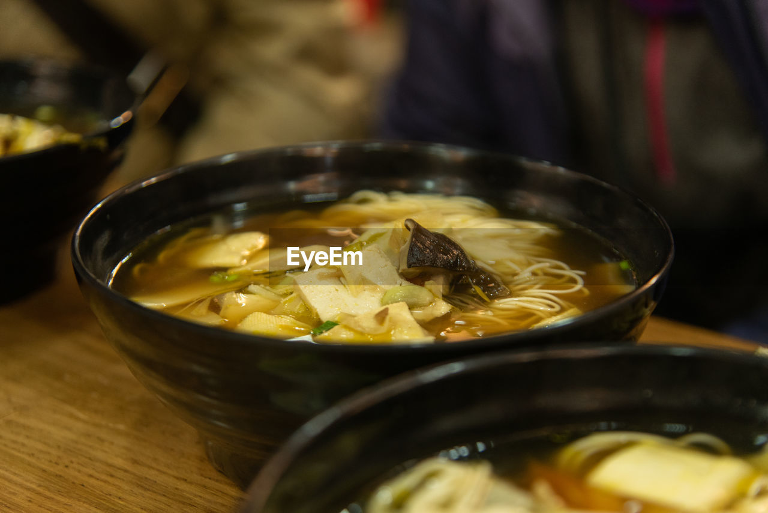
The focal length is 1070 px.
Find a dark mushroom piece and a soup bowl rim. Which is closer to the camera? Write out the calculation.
Dark mushroom piece: pixel (446, 260), depth ≈ 40.3 cm
Soup bowl rim: pixel (356, 348), depth ≈ 31.2 cm
Comparison: 31.2 < 40.3
Answer: soup bowl rim
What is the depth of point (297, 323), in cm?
38.1
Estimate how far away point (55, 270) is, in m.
0.548
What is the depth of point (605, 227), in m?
0.440
